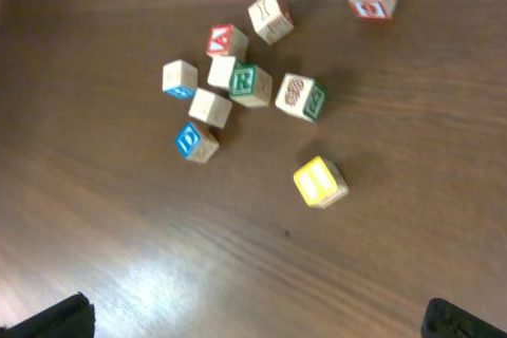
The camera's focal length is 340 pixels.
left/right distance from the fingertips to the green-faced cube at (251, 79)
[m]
It's 0.007 metres left.
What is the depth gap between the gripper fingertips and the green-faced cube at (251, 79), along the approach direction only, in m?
Estimated 0.276 metres.
